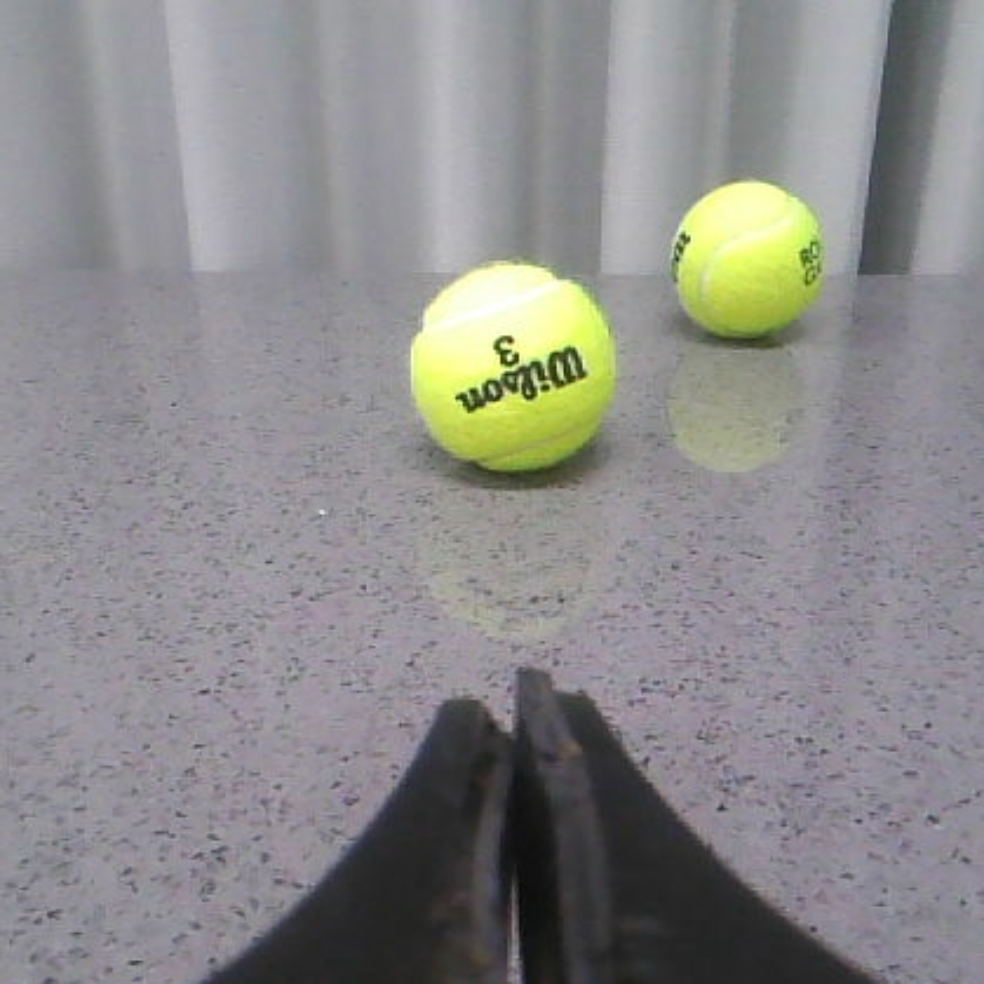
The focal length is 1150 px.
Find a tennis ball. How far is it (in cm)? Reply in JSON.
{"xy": [515, 351], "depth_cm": 35.9}
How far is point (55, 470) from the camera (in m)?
0.399
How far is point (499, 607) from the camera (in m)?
0.309
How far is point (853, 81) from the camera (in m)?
0.610
